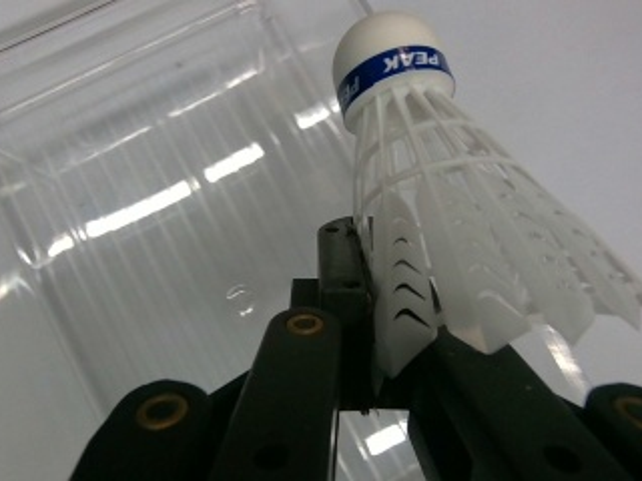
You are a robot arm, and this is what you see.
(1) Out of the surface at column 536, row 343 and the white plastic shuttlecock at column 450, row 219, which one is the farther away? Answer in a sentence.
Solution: Of the surface at column 536, row 343 and the white plastic shuttlecock at column 450, row 219, the one sitting further away is the surface at column 536, row 343.
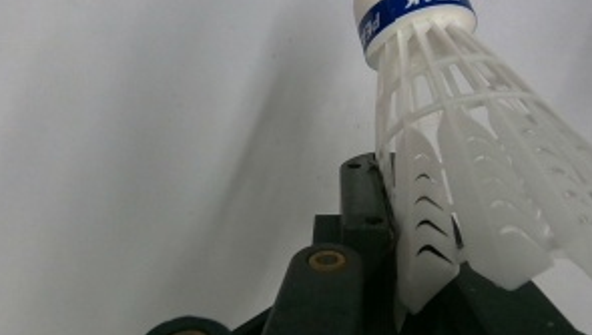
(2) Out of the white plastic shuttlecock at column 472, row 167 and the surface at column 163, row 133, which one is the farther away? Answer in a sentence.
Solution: Of the white plastic shuttlecock at column 472, row 167 and the surface at column 163, row 133, the one sitting further away is the surface at column 163, row 133.
